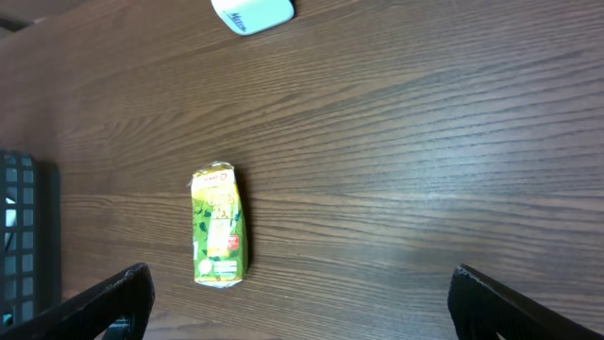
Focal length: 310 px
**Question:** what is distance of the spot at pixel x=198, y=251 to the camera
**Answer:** About 34 centimeters

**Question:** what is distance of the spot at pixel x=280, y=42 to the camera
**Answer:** About 38 centimeters

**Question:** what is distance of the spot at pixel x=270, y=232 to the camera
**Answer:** About 36 centimeters

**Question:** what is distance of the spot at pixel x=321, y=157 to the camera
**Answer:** About 35 centimeters

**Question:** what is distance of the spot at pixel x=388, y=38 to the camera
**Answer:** About 33 centimeters

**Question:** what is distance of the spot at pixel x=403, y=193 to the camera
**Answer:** About 30 centimeters

